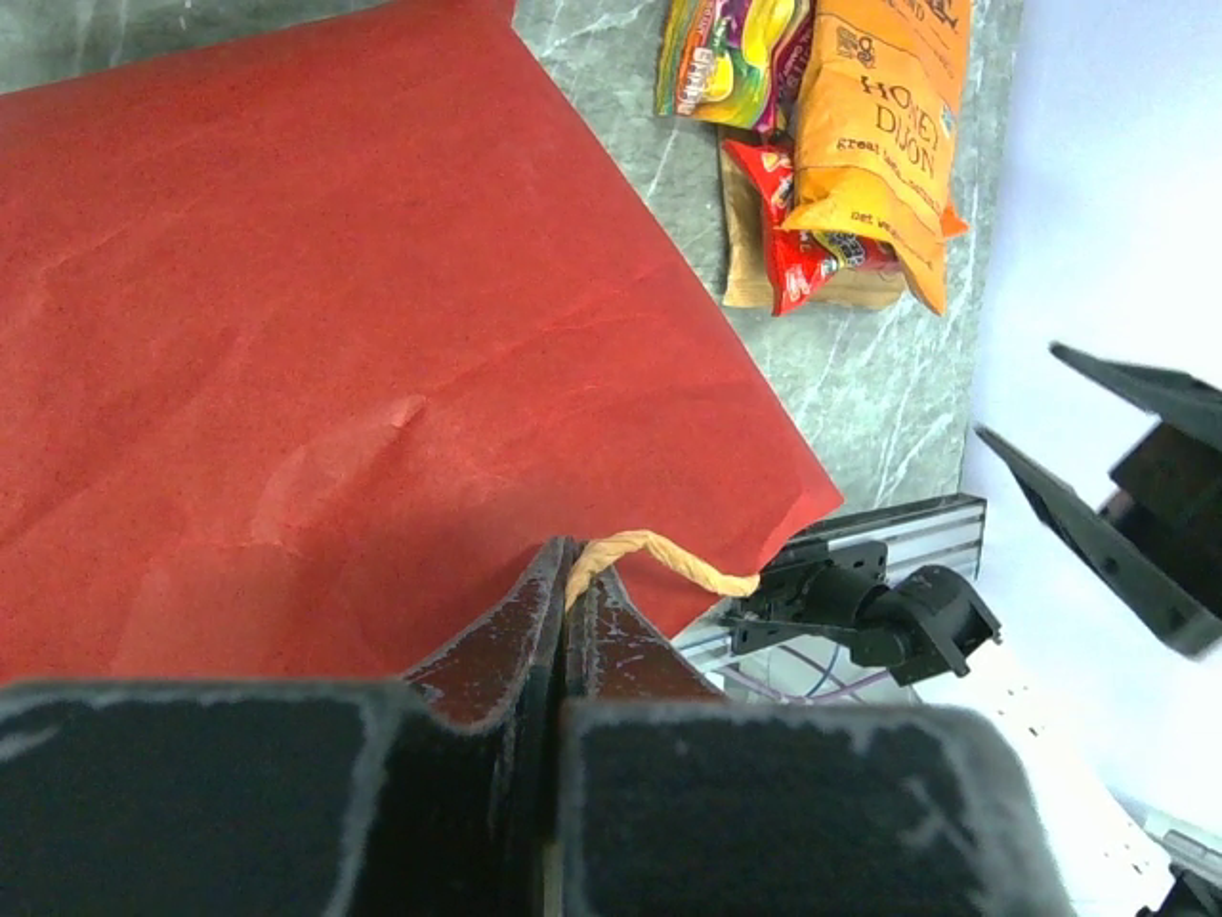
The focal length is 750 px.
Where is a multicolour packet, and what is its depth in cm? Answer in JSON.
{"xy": [736, 56], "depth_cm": 45.4}
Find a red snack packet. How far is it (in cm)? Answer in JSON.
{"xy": [804, 258], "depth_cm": 48.8}
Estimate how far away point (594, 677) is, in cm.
8.3
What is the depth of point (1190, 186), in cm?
64.8
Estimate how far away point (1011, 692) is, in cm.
53.7
